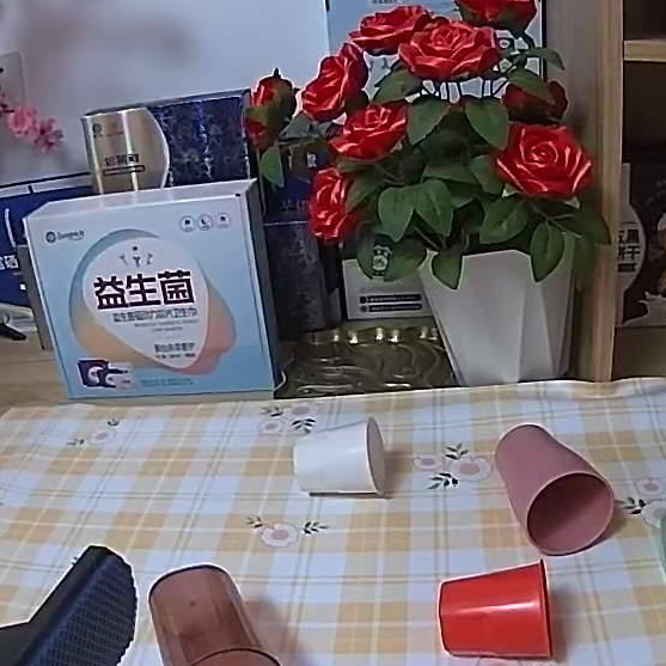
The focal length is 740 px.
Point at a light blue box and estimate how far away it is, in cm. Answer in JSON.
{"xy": [156, 294], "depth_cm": 80.7}
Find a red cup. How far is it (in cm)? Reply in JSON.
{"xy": [494, 613], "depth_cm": 43.2}
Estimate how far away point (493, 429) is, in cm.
71.1
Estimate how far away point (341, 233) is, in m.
0.683
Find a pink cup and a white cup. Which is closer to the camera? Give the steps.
Pink cup: at (548, 472), depth: about 53.1 cm
White cup: at (335, 462), depth: about 60.2 cm
Depths: 53.1 < 60.2
Closer to the camera: pink cup
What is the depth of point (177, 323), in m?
0.822
